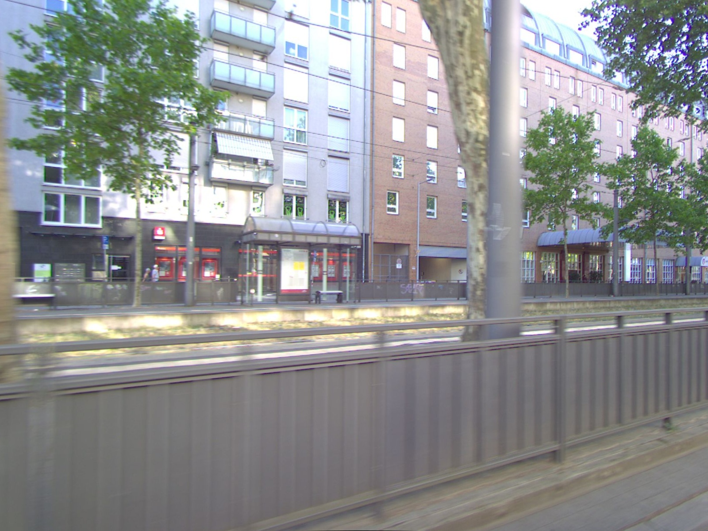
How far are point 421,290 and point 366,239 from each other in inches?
482

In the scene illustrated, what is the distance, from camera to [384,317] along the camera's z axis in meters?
14.9

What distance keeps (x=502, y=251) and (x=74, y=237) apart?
25882 millimetres

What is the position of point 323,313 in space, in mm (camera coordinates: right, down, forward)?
(-1002, 1539, 14466)

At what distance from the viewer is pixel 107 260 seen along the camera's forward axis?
2411 centimetres

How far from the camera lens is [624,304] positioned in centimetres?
2202

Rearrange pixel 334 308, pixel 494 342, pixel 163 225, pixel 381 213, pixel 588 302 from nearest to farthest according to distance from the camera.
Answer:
1. pixel 494 342
2. pixel 334 308
3. pixel 588 302
4. pixel 163 225
5. pixel 381 213

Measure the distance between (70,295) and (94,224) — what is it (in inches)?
453

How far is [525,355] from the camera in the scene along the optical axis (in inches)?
243

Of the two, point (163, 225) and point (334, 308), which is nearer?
point (334, 308)

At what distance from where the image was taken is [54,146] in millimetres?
13607

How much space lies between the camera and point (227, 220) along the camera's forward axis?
27402 mm

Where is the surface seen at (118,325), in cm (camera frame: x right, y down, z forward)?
(-616, 152, 1157)

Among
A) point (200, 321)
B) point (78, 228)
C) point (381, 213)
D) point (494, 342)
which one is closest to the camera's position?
point (494, 342)

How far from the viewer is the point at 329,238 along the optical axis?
16.5 metres

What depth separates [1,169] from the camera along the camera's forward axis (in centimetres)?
347

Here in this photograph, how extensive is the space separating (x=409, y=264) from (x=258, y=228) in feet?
68.3

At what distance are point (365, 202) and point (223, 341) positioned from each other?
78.7 ft

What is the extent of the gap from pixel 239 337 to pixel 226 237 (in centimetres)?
1826

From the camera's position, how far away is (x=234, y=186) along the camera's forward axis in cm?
2763

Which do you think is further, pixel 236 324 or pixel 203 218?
pixel 203 218

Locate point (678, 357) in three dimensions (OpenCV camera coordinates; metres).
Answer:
(2.84, 0.77, 3.74)

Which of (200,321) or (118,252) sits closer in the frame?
(200,321)
